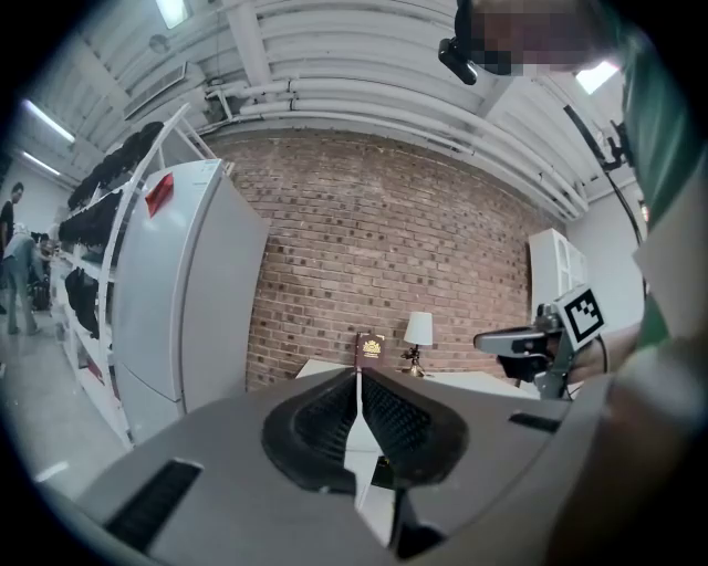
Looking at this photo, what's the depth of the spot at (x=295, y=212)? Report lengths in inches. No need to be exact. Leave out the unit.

40

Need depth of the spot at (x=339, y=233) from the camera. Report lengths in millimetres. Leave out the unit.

1027

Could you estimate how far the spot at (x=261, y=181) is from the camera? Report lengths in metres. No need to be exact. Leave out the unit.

1.04

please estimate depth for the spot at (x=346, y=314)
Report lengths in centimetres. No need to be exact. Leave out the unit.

98

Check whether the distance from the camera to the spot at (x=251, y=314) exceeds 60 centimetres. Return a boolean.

True

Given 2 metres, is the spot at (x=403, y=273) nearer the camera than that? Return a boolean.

True

